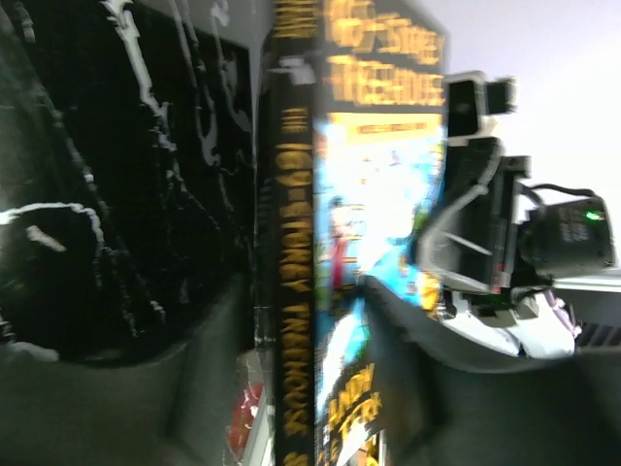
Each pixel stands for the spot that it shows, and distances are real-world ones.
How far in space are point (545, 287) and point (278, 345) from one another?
30.7cm

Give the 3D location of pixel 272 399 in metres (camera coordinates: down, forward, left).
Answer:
(0.052, 0.121, 0.013)

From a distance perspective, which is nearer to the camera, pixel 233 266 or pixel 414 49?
pixel 414 49

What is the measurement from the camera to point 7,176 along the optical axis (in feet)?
0.286

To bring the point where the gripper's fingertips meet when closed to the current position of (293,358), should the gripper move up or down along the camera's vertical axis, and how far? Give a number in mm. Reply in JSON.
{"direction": "down", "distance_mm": 20}

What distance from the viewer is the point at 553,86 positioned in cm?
55.7

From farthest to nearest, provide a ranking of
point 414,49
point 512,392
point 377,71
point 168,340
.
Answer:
1. point 414,49
2. point 377,71
3. point 168,340
4. point 512,392

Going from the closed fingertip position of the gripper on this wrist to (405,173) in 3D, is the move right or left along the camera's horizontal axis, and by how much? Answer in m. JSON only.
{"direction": "right", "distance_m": 0.044}

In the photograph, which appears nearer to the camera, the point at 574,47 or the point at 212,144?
the point at 212,144

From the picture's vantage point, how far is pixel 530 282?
0.330 m

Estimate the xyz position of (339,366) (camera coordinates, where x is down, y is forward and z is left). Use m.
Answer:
(0.046, 0.135, -0.010)

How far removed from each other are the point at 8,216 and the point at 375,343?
0.102 metres

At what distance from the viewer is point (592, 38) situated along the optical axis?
510 mm

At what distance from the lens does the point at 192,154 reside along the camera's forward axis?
16.8 cm

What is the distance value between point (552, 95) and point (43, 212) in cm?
67.1

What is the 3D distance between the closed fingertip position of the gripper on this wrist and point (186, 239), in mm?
58

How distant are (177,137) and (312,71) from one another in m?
0.068

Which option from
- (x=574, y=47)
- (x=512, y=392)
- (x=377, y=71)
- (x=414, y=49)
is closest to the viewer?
(x=512, y=392)

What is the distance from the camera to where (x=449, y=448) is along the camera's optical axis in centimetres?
6.5

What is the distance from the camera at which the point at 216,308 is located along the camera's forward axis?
0.344ft

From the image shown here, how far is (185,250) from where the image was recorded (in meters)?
0.165

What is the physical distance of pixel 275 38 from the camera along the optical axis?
11.6 centimetres

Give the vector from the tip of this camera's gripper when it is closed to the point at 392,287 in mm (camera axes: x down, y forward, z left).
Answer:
(4, 20, -38)

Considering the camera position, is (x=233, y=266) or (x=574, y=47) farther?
(x=574, y=47)

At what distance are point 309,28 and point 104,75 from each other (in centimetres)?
6.5

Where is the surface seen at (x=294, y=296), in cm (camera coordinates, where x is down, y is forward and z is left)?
(1.9, 12.1, 0.6)

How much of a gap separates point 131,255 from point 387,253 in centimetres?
10.0
